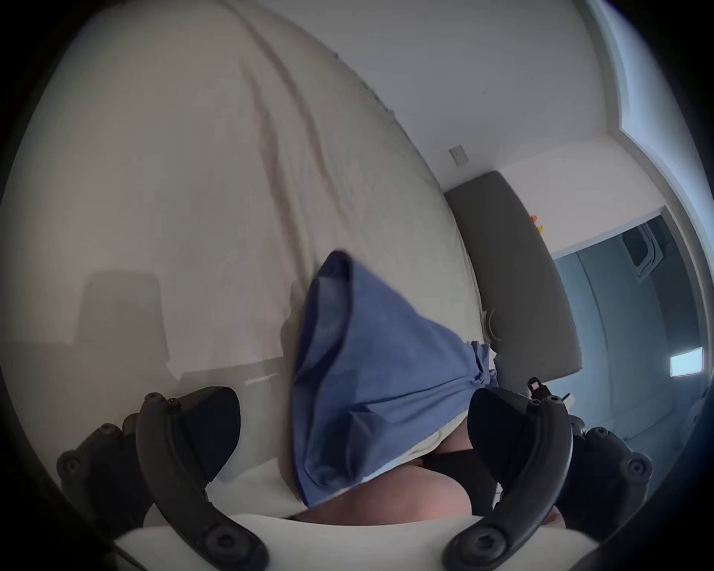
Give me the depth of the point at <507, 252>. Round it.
105 centimetres from the camera.

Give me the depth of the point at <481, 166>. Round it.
127 centimetres from the camera.

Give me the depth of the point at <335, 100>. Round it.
29 centimetres from the camera.

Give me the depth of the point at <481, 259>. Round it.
115 centimetres from the camera.

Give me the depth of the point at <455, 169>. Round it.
134 centimetres from the camera.

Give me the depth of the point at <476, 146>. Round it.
114 centimetres from the camera.

